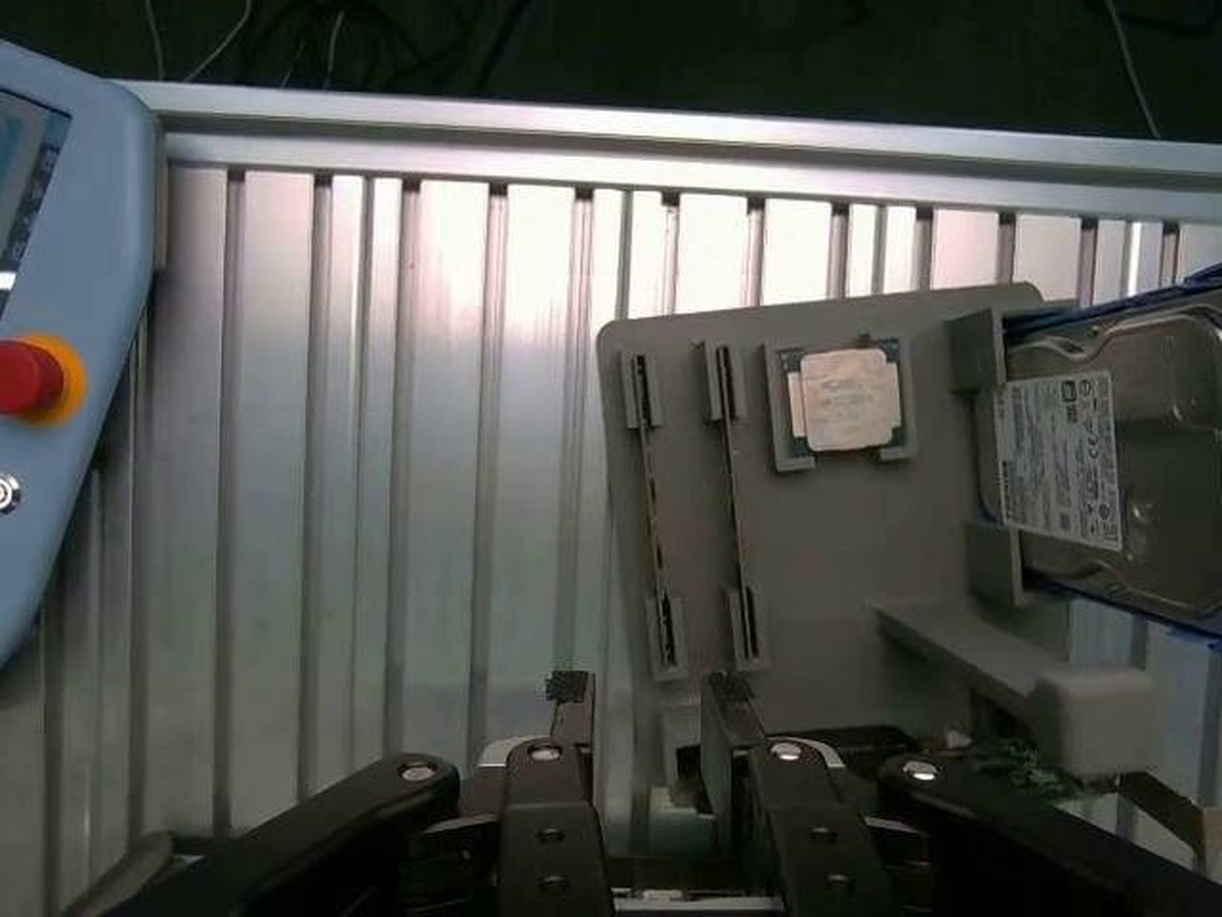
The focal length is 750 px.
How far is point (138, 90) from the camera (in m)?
0.332
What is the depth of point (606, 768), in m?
0.354
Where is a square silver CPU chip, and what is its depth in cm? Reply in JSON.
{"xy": [846, 402], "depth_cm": 33.1}
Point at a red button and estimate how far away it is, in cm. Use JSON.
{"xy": [37, 371], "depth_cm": 28.6}
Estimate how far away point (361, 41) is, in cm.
115.1
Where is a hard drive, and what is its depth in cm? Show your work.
Position in the image: (1100, 469)
Edges: (1098, 312), (1098, 598)
Size in pixels = 598 - 312 = 286 px
Actual size ~ 10.2 cm
Depth = focal length * actual size / size in pixels = 750 * 10.2 / 286 = 26.7 cm
